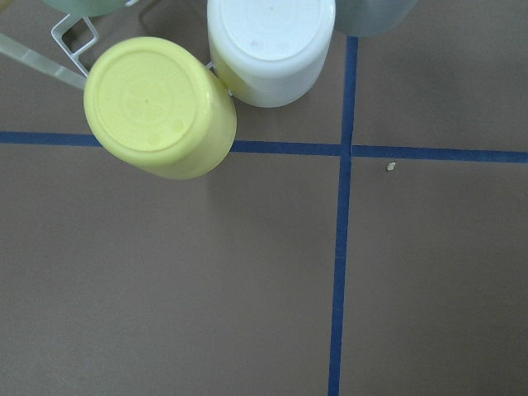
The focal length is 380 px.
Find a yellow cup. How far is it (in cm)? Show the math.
Position in the image: (160, 111)
Edges: (133, 164), (188, 53)
Size in the image = sqrt((188 - 133)^2 + (164 - 53)^2) = 124 px
Real size ≈ 5.5 cm
Distance = focal length * real size / size in the image = 380 * 5.5 / 124 = 16.9 cm
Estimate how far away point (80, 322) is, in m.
0.335
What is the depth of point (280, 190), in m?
0.330
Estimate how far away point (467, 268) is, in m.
0.338
